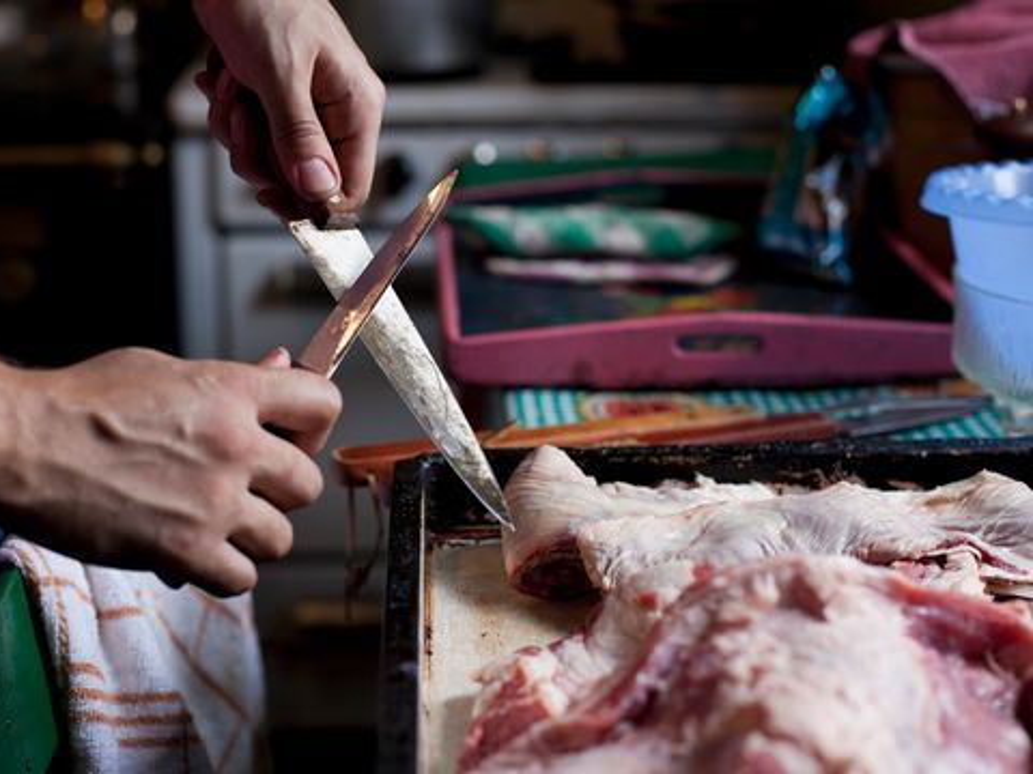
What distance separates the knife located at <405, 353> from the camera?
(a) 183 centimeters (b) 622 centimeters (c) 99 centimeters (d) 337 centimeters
(c)
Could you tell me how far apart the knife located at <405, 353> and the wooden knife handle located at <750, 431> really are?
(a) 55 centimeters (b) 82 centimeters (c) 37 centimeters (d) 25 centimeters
(d)
